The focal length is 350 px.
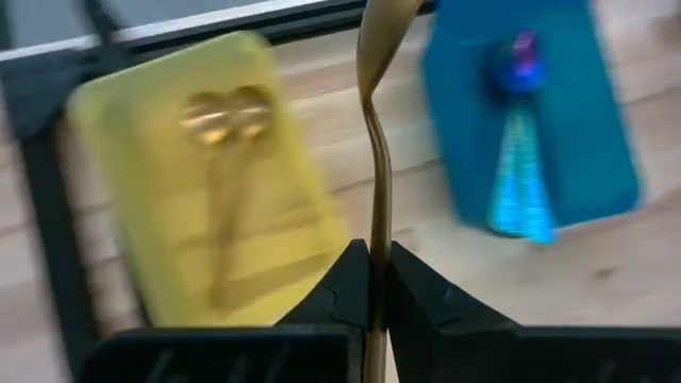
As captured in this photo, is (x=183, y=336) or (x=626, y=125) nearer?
(x=183, y=336)

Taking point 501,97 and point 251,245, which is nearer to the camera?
point 251,245

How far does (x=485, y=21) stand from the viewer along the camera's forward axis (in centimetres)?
29.5

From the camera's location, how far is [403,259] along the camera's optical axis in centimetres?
9.0

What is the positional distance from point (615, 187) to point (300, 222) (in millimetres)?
248

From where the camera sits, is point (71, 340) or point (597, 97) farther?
point (597, 97)

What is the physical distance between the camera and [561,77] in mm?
293

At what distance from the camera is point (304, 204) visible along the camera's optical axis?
11.33 inches

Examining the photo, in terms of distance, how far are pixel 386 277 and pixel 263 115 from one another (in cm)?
22.5

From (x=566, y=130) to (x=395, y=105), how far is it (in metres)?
0.15

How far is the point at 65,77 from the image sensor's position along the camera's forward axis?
0.26 metres

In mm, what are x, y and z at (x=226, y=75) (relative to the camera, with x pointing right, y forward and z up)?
(-85, 248, 86)

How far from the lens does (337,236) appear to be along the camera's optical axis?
0.29 meters

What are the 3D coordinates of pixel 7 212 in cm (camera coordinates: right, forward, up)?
(-25.5, 26.0, -1.3)

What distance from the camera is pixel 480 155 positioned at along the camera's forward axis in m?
0.31

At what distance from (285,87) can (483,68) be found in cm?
18.0

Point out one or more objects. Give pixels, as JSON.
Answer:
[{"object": "thin gold spoon", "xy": [375, 128]}]

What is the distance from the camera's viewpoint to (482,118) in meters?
0.31
